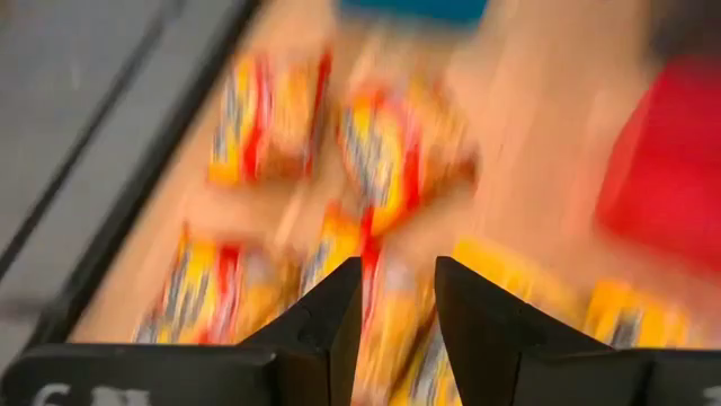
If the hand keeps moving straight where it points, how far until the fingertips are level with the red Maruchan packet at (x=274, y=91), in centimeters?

Approx. 24.7 centimeters.

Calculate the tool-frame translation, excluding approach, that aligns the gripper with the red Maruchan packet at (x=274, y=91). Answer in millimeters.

It's 92 millimeters to the left and 41 millimeters up.

